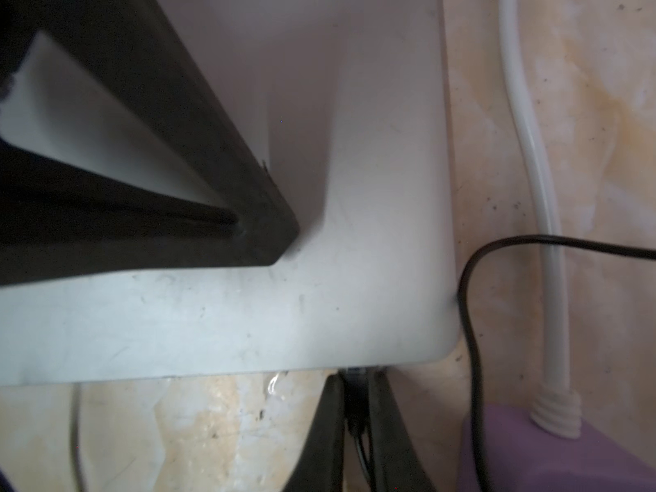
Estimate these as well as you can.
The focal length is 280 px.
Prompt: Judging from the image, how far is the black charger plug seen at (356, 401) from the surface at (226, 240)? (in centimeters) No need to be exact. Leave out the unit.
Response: 7

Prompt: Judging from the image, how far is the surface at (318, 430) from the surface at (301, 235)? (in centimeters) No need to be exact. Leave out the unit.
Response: 5

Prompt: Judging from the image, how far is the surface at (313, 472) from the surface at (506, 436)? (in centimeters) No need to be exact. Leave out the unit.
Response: 6

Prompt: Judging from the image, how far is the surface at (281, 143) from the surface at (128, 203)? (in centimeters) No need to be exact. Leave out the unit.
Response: 5

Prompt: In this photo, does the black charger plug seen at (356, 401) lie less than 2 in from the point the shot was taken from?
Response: no

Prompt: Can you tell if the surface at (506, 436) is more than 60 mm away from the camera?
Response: yes

